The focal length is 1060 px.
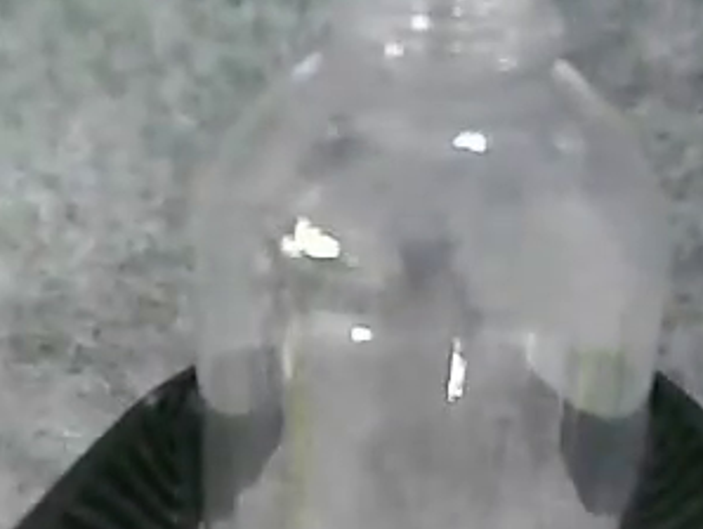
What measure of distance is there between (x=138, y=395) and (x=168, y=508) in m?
0.022

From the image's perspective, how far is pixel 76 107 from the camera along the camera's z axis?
0.392 ft

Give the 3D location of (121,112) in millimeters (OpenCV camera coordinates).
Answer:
(-25, -17, 119)

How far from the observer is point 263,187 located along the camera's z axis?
0.375 ft

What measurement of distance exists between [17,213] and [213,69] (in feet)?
0.094

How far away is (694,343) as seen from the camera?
0.123 meters

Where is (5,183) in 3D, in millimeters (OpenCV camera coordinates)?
(-38, -9, 124)

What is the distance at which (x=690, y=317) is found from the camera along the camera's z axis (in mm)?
123

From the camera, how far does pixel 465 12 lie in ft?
0.348

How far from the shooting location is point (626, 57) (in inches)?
4.44

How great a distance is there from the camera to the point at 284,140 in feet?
0.368

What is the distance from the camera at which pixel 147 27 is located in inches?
4.55

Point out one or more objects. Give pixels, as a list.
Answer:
- clear bottle (430, 258)

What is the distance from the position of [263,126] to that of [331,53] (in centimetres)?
1.1
